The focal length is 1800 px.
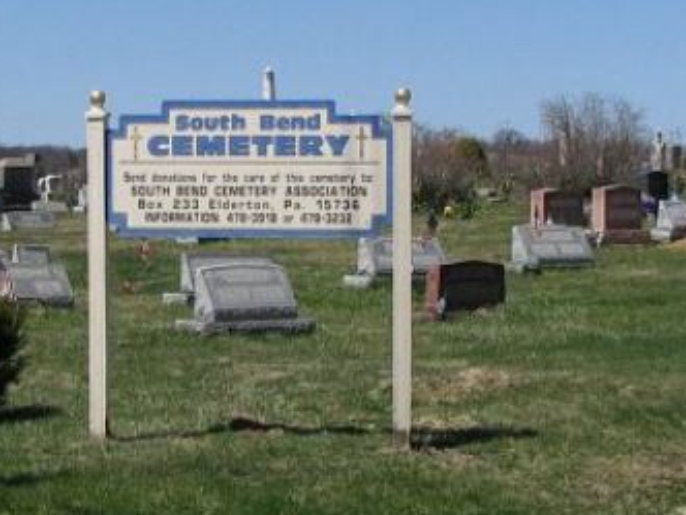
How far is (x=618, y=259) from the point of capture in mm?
31740

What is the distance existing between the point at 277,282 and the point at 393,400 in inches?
314

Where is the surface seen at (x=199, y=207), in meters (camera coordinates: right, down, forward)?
(-1.07, -0.37, 13.27)

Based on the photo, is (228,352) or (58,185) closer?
(228,352)

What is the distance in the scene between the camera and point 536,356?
1859 centimetres

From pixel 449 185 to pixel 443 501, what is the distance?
37.2 m

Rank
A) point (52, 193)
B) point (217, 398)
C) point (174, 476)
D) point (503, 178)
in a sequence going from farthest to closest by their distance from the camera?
1. point (52, 193)
2. point (503, 178)
3. point (217, 398)
4. point (174, 476)

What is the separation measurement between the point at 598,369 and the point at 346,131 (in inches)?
208

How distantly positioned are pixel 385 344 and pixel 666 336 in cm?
316

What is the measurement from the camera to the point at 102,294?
13264 millimetres

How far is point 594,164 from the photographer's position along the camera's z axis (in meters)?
54.2

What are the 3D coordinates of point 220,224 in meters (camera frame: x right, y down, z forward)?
(-0.91, -0.25, 13.30)

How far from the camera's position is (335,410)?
15120 mm

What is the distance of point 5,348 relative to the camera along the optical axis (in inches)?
587

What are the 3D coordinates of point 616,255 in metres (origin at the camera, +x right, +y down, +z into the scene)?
(4.91, -0.05, 32.52)

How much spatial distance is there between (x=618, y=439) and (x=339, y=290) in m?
14.4

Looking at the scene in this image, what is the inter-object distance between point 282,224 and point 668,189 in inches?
1336

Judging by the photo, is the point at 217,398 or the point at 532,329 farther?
the point at 532,329

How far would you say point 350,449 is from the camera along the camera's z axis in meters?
12.9

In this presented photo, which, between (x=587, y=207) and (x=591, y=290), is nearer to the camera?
(x=591, y=290)

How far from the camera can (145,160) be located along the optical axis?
43.5 ft

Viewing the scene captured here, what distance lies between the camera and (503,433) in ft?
45.5

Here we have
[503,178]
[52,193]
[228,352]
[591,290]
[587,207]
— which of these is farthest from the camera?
[52,193]
